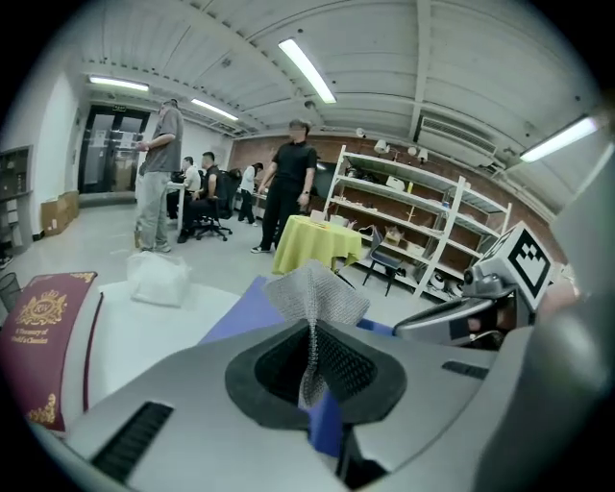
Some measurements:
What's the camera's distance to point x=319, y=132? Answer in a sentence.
Along the camera's viewing axis, point x=319, y=132 is 2.80 m out.
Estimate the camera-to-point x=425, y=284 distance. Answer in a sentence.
The camera is separated from point x=425, y=284 by 1.89 m.
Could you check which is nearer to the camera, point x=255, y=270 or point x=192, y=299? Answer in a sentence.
From the camera's viewpoint, the closer of point x=255, y=270 and point x=192, y=299 is point x=192, y=299.
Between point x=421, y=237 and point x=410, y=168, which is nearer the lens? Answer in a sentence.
Of point x=410, y=168 and point x=421, y=237, the camera is closer to point x=410, y=168.
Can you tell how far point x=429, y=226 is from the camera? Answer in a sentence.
Point x=429, y=226 has a depth from the camera of 2.21 m.
